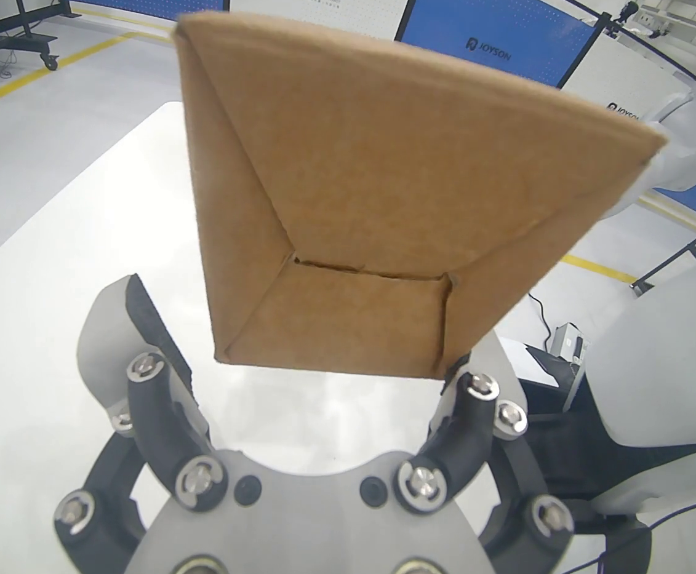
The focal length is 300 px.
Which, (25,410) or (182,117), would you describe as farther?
(182,117)

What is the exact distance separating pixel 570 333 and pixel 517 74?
95.46 inches

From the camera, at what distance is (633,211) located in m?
3.094

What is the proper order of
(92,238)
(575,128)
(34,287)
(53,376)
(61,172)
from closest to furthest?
(575,128) → (53,376) → (34,287) → (92,238) → (61,172)

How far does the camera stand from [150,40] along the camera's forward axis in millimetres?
2185

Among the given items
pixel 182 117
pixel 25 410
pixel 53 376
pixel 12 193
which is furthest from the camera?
pixel 12 193

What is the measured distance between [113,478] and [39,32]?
357.6 cm

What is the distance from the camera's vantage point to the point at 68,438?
20.2cm

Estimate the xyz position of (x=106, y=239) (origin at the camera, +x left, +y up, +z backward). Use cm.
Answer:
(29.1, 5.8, -31.9)

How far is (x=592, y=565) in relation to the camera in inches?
20.55

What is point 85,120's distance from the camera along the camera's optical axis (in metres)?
1.337

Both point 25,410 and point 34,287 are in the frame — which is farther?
point 34,287

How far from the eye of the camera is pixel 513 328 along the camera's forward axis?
56.27 inches

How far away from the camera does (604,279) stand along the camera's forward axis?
201.7cm

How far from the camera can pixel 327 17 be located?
7.529 ft

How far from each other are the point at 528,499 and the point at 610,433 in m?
0.471

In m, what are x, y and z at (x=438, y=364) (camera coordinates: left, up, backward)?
(-0.030, -0.026, -0.103)

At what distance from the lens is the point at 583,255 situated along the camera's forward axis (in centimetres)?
211.4

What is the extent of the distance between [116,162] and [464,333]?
534 millimetres

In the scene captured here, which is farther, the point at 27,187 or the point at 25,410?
the point at 27,187

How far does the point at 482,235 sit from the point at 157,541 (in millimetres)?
90

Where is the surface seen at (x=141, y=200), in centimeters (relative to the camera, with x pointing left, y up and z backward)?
(28.6, 12.0, -37.4)

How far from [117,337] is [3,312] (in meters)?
0.305
